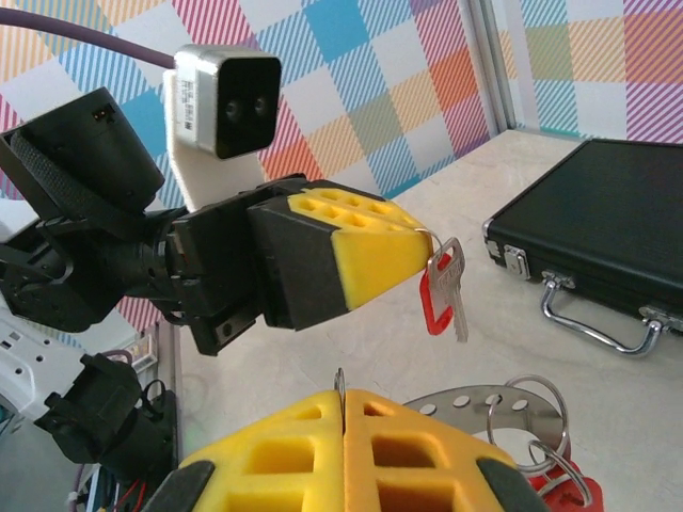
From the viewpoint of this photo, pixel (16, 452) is 618 millimeters away.
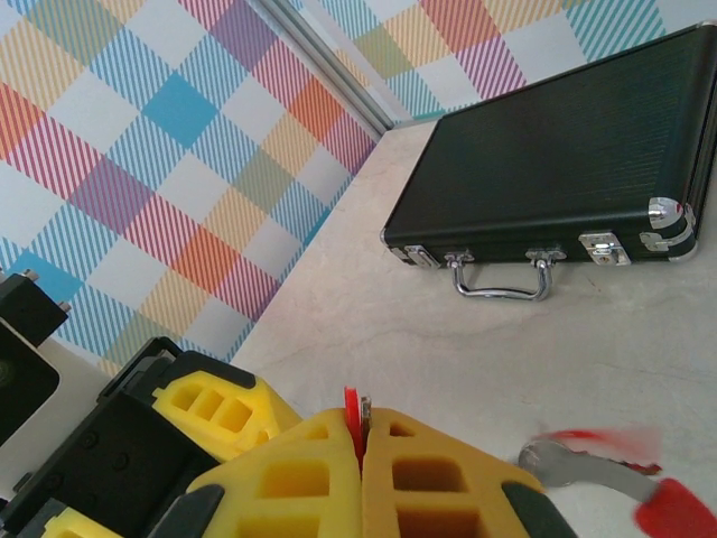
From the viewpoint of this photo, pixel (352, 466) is 68 millimeters away.
